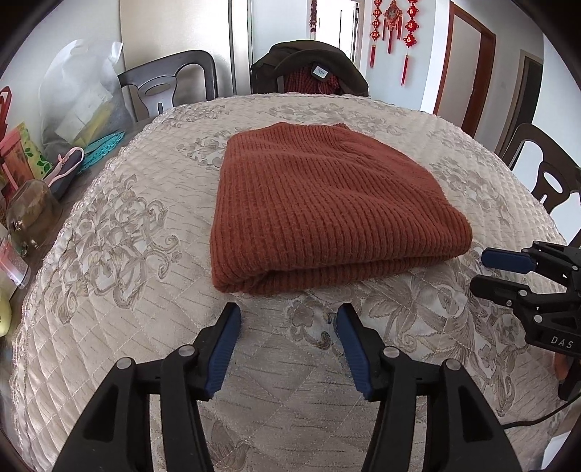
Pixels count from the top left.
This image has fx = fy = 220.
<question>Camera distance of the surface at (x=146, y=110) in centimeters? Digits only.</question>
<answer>52.4</answer>
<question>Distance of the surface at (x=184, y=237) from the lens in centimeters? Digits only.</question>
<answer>16.2</answer>
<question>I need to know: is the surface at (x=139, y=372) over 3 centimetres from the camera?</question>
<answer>yep</answer>
